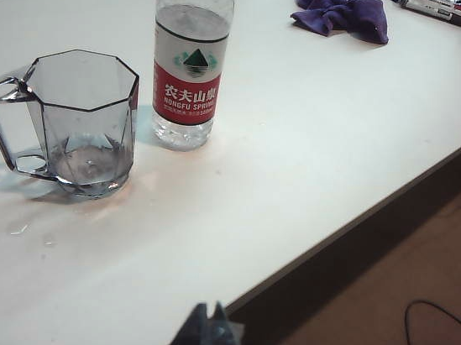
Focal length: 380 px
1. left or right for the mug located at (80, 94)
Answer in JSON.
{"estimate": "left"}
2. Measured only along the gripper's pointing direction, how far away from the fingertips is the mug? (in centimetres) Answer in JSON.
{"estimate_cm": 24.8}
